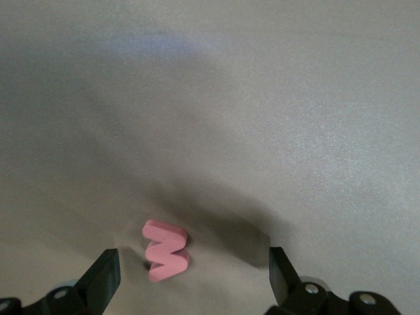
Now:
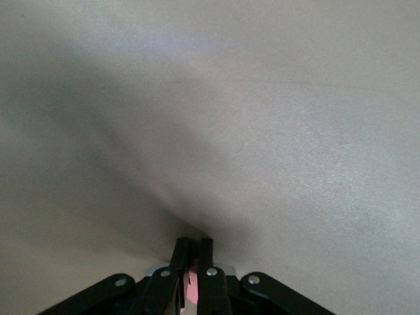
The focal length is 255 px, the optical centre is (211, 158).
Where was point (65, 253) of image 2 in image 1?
[48, 223]
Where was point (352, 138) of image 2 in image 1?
[355, 95]
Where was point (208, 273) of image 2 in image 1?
on the gripper
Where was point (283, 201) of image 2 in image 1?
[279, 165]
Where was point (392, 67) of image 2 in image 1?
[405, 11]
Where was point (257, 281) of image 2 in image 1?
on the gripper
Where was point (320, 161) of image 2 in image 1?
[320, 121]
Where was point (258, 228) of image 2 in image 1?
[252, 195]
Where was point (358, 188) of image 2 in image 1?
[361, 151]
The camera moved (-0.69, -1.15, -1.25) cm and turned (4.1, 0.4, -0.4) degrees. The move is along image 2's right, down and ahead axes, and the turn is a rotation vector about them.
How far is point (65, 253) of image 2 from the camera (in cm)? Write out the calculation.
Same point in image 1: (48, 223)
Lens distortion: small
Without the rotation = (48, 223) rotated by (-4.1, -0.4, 0.4) degrees = (41, 242)
Disparity in x = 41 - 65 = -24 px
Pixels from centre = 41 - 211 = -170 px
Depth = (focal length × move right - pixels from centre × move ahead) / disparity = (255 × (-0.69) - (-170) × (-1.25)) / (-24) = (-175.95 - 212.5) / (-24) = -388.45 / (-24) = 16.2 cm
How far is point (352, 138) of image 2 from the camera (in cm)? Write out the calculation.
Same point in image 1: (355, 95)
Lens distortion: small
Without the rotation = (355, 95) rotated by (-4.1, -0.4, 0.4) degrees = (351, 115)
Disparity in y = 115 - 138 = -23 px
Pixels from centre = 115 - 158 = -43 px
Depth = (focal length × move down - pixels from centre × move ahead) / disparity = (255 × (-1.15) - (-43) × (-1.25)) / (-23) = (-293.25 - 53.75) / (-23) = -347 / (-23) = 15.1 cm
